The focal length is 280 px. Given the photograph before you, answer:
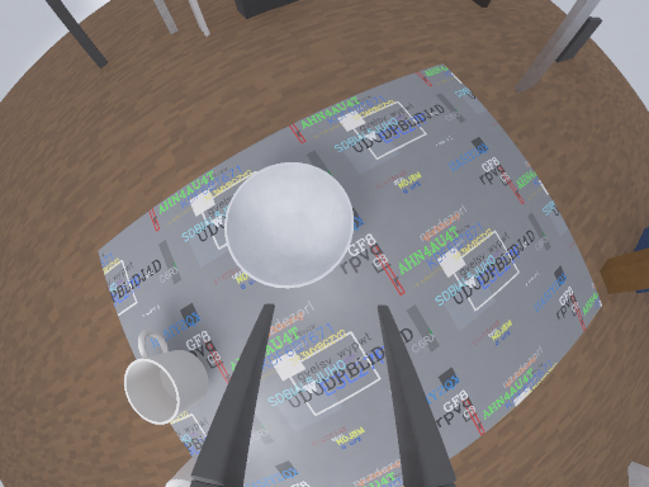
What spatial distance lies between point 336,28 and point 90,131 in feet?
6.26

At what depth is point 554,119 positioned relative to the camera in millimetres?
1414

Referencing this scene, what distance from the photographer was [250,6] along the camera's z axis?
1.53 metres

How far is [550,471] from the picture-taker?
36.54 inches

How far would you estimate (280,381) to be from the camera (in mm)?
347

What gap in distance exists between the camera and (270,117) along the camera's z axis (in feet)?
4.59

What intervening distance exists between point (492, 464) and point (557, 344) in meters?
1.29

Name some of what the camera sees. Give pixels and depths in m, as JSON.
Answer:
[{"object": "bowl", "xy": [289, 225], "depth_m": 0.388}, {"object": "mug", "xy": [157, 386], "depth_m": 0.327}]

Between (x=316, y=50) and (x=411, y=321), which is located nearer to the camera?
(x=411, y=321)

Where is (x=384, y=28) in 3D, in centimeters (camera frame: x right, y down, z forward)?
(42.5, -151.5, 156.8)

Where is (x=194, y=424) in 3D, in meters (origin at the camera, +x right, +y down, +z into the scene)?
(-0.193, 0.269, 0.331)

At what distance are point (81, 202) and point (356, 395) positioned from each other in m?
1.93

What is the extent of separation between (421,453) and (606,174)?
2509 mm

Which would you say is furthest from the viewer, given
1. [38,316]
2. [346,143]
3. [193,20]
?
[193,20]

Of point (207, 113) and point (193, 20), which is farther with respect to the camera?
point (193, 20)

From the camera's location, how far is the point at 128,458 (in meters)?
1.00

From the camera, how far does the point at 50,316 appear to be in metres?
1.18

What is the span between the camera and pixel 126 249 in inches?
15.31
